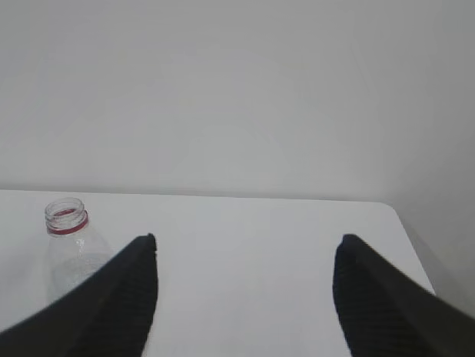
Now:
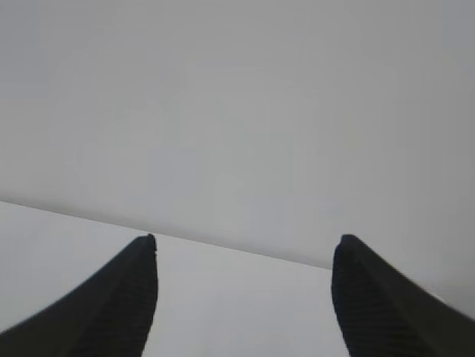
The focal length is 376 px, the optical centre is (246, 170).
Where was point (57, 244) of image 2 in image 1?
[95, 205]
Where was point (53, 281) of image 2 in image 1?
[99, 227]
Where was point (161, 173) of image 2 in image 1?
[164, 140]
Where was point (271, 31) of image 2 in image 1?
[226, 22]
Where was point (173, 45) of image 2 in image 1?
[159, 42]
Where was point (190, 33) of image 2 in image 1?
[170, 32]
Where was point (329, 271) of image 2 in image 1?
[301, 196]
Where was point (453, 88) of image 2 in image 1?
[357, 44]
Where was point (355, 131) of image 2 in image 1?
[298, 85]
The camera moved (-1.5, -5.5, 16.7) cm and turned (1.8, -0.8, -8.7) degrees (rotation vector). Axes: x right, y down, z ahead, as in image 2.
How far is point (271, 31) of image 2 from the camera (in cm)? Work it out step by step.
Match in image 1: (226, 22)
Lens distortion: small
Without the rotation = (226, 22) rotated by (-1.8, 0.8, 8.7) degrees = (253, 35)
Disparity in x = 253 - 271 = -18 px
Pixels from centre = 253 - 246 = 7 px
Depth = (focal length * move right - pixels from centre * move ahead) / disparity = (376 * (-1.5) - 7 * 16.7) / (-18) = (-564 - 116.9) / (-18) = -680.9 / (-18) = 37.8 cm
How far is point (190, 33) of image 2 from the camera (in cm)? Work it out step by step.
Match in image 1: (170, 32)
Lens distortion: small
Without the rotation = (170, 32) rotated by (-1.8, 0.8, 8.7) degrees = (197, 36)
Disparity in x = 197 - 190 = 7 px, too small to triangulate
Depth by eye: about 38.6 cm
